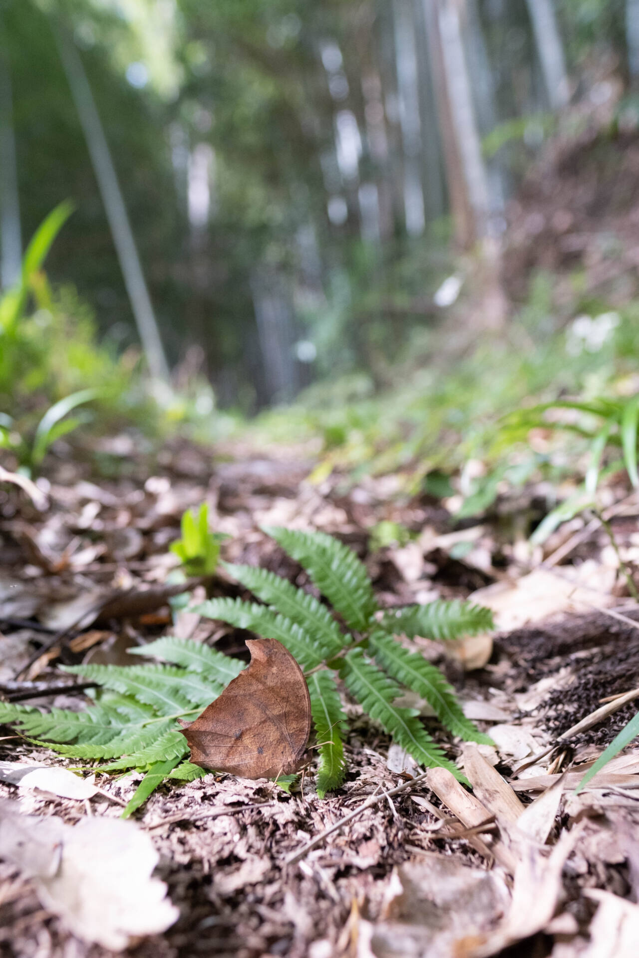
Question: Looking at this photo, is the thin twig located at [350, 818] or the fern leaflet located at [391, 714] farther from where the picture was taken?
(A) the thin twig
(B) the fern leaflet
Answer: (B)

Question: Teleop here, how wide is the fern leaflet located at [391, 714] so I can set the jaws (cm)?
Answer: 1.1 cm

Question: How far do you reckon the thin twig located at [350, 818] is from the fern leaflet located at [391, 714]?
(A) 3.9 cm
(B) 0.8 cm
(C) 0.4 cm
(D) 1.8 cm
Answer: (A)

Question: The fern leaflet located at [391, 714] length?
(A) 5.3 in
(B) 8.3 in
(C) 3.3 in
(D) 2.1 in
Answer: (D)

